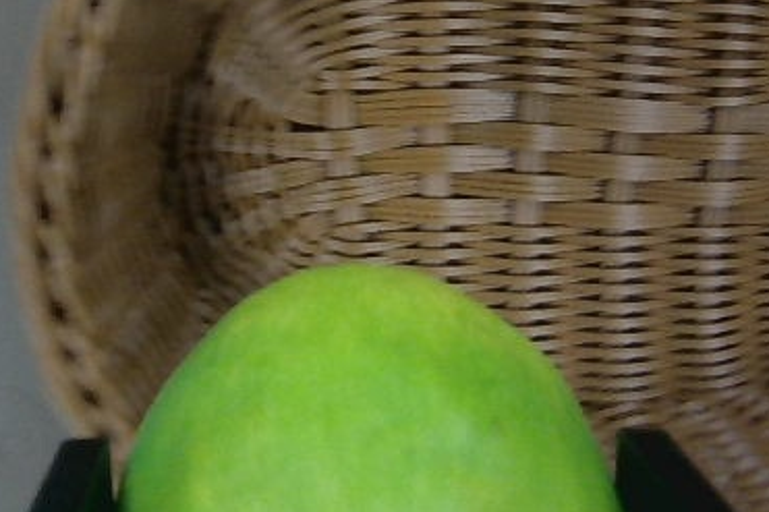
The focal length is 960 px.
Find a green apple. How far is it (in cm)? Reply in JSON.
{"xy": [363, 448], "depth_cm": 14.0}
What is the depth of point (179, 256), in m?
0.303
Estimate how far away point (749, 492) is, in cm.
30.3
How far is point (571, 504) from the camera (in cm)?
14.1
